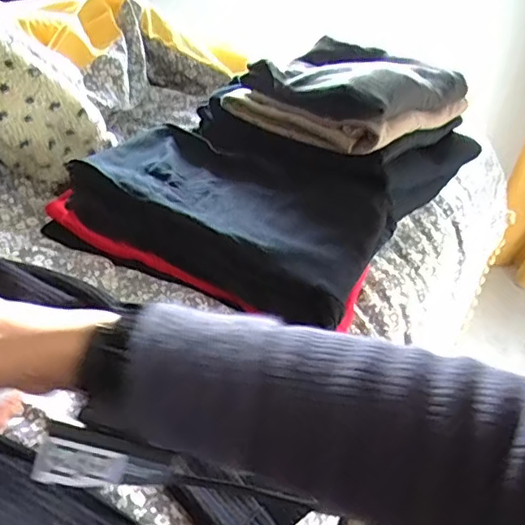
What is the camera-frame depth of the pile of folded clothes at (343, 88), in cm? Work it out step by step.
Opposite edges: (248, 66), (449, 122)
Real span across the line of sight ~ 24.9 cm
Span in the image = sqrt((449 - 248)**2 + (122 - 66)**2) = 209 px
Focal length ~ 560 px
Depth = focal length * real span / span in the image = 560 * 24.9 / 209 = 66.7 cm
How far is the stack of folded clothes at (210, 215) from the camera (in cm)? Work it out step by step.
Opposite edges: (73, 161), (367, 264)
Real span across the line of sight ~ 31.7 cm
Span in the image = sqrt((367 - 73)**2 + (264 - 161)**2) = 312 px
Depth = focal length * real span / span in the image = 560 * 31.7 / 312 = 56.9 cm
